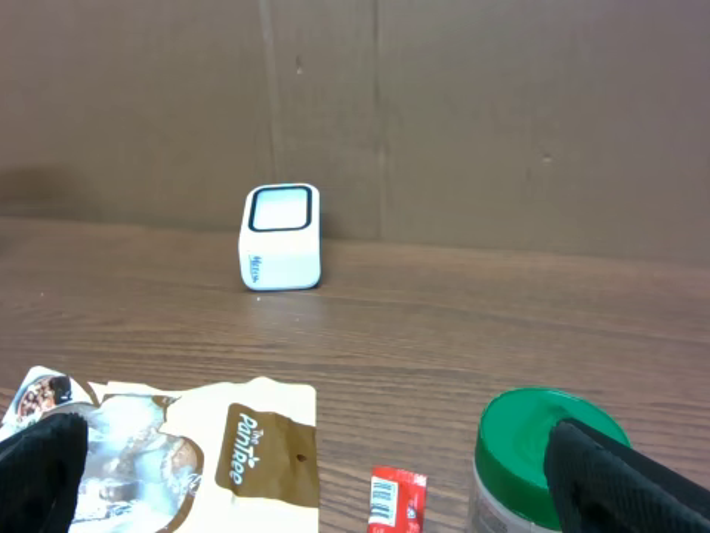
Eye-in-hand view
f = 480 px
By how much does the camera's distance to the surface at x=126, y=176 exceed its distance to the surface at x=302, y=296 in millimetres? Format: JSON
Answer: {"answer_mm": 220}
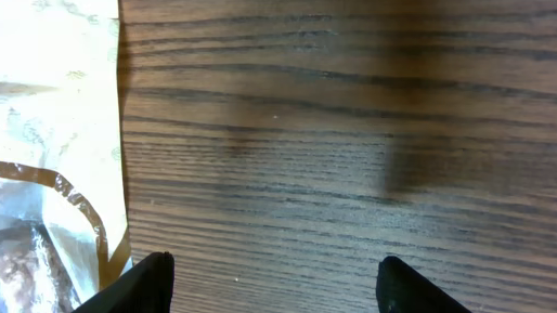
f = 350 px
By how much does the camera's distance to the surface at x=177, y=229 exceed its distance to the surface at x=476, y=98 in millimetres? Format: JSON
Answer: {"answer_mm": 47}
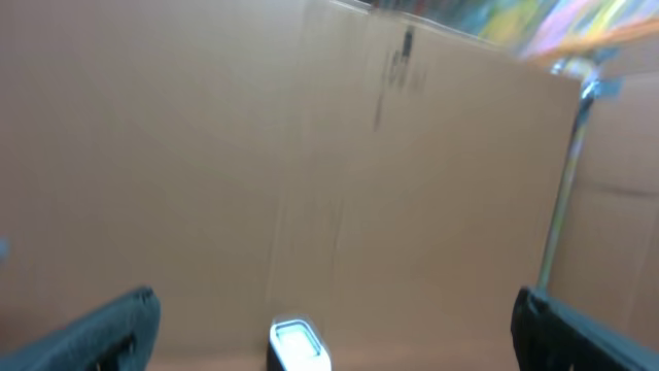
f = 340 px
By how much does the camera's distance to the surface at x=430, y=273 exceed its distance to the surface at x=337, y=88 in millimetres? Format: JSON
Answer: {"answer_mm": 123}
